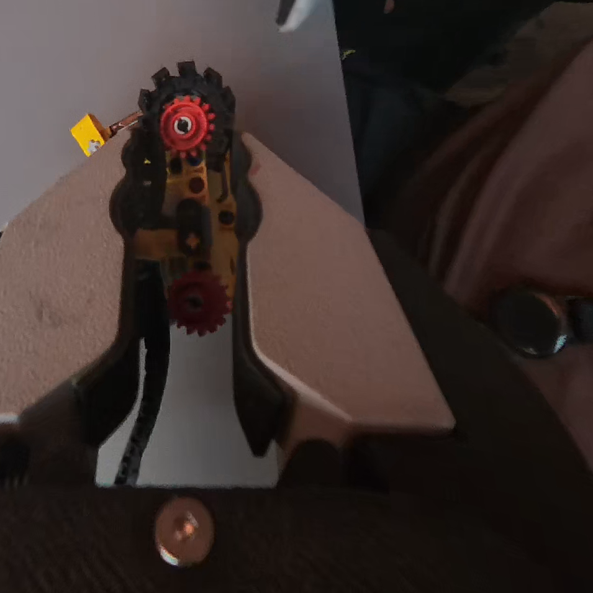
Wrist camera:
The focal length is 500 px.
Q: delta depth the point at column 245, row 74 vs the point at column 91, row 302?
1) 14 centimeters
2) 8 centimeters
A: 1)
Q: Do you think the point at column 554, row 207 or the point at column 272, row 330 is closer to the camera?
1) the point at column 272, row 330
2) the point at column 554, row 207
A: 1)
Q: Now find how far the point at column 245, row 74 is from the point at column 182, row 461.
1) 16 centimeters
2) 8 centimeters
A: 1)
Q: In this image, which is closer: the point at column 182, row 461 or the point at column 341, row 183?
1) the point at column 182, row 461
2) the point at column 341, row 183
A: 1)
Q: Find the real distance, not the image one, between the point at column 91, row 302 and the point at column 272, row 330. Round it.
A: 3 centimeters
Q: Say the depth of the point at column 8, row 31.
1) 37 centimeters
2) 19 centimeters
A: 2)
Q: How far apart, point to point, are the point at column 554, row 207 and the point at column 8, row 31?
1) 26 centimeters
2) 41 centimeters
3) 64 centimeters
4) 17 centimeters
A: 1)
